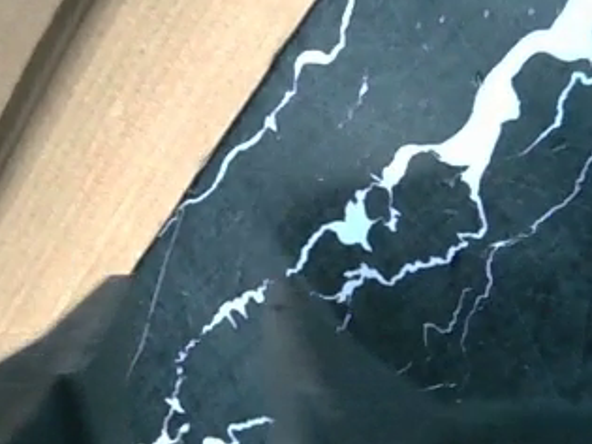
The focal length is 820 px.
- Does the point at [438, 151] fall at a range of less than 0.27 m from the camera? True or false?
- True
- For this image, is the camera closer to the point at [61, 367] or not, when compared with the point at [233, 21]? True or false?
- True
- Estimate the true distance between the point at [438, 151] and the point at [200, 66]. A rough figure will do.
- ~0.06 m
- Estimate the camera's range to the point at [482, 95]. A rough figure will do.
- ~0.16 m
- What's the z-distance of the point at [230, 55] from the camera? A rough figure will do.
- ~0.18 m
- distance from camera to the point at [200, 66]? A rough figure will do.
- ~0.18 m
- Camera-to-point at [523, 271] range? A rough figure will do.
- ~0.16 m
